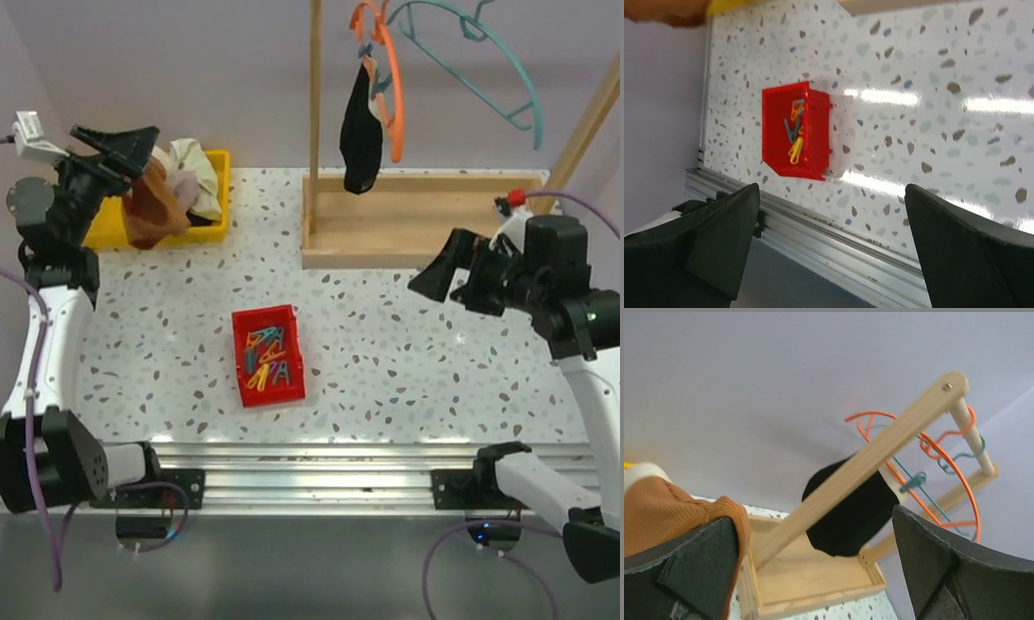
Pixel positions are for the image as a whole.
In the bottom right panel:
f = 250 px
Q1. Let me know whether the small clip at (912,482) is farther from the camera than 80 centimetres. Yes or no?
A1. no

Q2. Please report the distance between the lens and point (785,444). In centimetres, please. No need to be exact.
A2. 61

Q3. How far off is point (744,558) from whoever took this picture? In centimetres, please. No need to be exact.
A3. 54

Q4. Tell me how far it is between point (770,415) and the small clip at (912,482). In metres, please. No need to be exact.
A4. 0.32

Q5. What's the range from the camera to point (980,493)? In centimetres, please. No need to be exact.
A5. 86

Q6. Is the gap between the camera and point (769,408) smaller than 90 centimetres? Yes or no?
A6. yes

